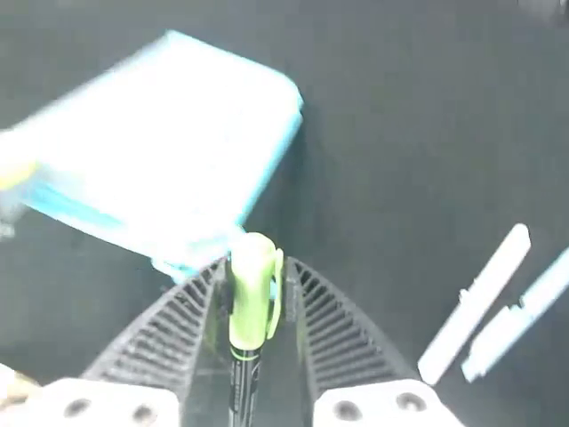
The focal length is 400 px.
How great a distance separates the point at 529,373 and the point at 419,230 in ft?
0.432

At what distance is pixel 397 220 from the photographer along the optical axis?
1.099ft

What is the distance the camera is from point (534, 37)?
1.253ft

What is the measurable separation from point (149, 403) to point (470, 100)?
0.374 m

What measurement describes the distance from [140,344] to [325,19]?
37.0 cm

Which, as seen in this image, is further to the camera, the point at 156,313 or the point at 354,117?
the point at 354,117

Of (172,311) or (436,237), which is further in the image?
(436,237)

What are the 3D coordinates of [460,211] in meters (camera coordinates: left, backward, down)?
(-0.151, -0.337, 0.003)

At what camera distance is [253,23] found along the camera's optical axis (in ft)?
1.259

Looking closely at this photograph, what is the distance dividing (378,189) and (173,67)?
0.194 m

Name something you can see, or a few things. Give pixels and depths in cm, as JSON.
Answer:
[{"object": "green pen", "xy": [251, 311], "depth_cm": 13.8}]

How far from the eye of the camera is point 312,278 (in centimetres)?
12.0

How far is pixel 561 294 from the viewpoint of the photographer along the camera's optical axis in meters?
0.320

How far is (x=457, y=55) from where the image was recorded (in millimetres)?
376

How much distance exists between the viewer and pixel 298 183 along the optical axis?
1.124 ft

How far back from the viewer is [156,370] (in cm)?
8.4

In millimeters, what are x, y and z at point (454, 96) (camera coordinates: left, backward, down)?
(-158, -365, -100)

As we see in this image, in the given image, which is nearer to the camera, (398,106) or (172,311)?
(172,311)
